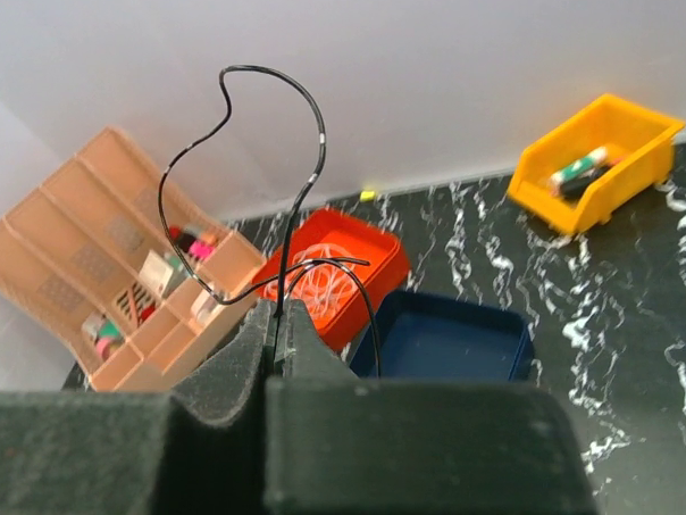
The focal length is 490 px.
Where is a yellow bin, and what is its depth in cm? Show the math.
Pixel: (574, 213)
Edge pixels: (567, 119), (626, 202)
Apparent size = sqrt((626 - 567)**2 + (202 - 119)**2) = 102 px
True size ~ 13.6 cm
Distance from the camera = focal length * true size / apparent size = 490 * 13.6 / 102 = 65.3 cm
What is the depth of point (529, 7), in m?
0.61
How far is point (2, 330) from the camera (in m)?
0.87
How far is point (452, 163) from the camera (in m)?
0.81
